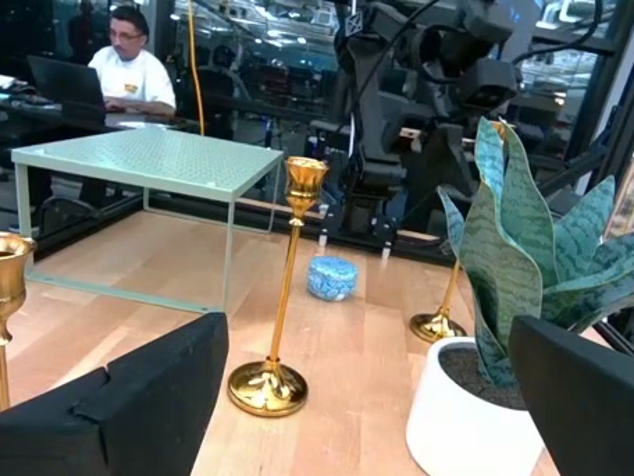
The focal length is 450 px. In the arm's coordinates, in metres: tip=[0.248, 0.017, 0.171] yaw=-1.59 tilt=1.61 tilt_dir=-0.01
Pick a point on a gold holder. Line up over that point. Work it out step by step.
Gold holder: at (267, 387)
Spot straight below the gripper: below the picture
Error right in the picture ≈ -0.024 m
Error up in the picture ≈ 0.217 m
Picture right, in the arm's axes = (cos(yaw), sin(yaw)) = (cos(-1.59), sin(-1.59)) = (-0.019, -1.000)
Picture up, in the arm's axes = (-sin(yaw), cos(yaw)) = (1.000, -0.019)
Move = error right × picture right + error up × picture up = -0.024 × (-0.019, -1.000) + 0.217 × (1.000, -0.019) = (0.217, 0.020) m
Target = tip + move = (0.248, 0.017) + (0.217, 0.020) = (0.465, 0.037) m
Distance to move = √(0.217² + 0.020²) = 0.218 m
Lined up before the move (within 0.02 m)? 0.218 ≥ 0.02, so no
